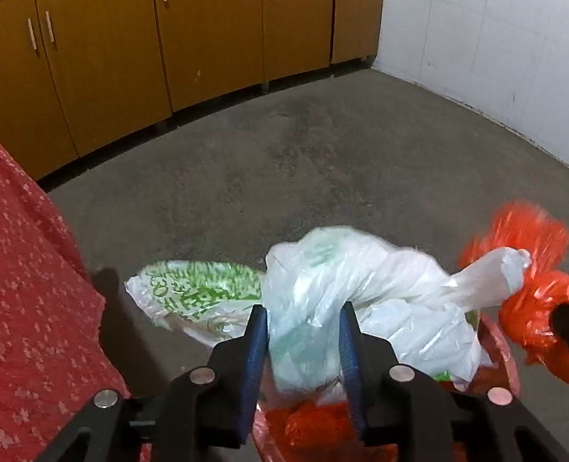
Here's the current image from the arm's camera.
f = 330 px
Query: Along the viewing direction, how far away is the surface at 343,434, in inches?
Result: 10.3 in or so.
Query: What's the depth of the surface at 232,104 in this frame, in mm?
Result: 1282 mm, roughly.
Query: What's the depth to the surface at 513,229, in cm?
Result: Roughly 17.1 cm from the viewpoint.
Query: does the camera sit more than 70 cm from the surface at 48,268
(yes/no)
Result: no
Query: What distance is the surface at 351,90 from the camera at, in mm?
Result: 1378 mm or so.
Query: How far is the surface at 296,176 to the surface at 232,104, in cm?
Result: It's about 57.3 cm.
